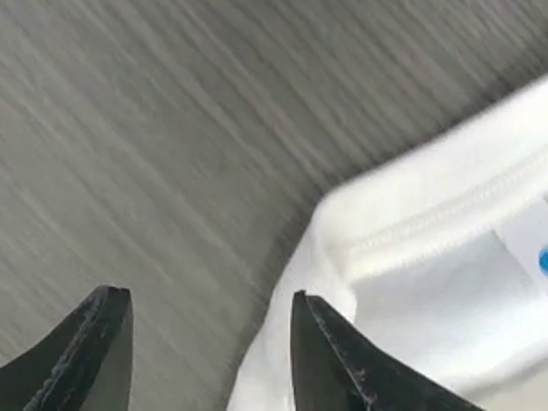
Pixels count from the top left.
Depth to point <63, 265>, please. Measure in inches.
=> About 8.2 in from the camera.
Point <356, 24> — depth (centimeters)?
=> Its depth is about 19.1 cm.
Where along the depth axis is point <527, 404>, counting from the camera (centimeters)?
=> Roughly 19.8 cm.
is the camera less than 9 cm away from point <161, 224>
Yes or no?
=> no
